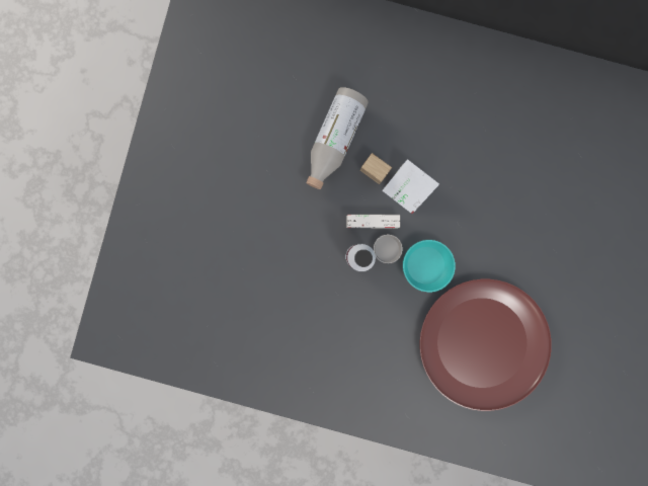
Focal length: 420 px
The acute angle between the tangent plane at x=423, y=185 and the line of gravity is 50°.
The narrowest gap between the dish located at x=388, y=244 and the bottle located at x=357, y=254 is 0.6 centimetres.
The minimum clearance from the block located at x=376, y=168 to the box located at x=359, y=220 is 6.2 centimetres.
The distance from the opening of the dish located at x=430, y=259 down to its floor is 2.4 centimetres.
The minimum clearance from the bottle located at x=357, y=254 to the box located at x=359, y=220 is 3.2 centimetres.
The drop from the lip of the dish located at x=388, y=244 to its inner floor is 1.2 centimetres.
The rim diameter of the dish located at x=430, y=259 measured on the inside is 9.3 centimetres.
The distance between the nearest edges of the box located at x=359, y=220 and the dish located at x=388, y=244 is 1.3 centimetres.
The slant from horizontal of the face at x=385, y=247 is 0°.
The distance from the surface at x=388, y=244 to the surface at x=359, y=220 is 7.7 centimetres.
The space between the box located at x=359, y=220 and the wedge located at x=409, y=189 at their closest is 2.1 centimetres.
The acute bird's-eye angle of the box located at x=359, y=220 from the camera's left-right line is 0°.
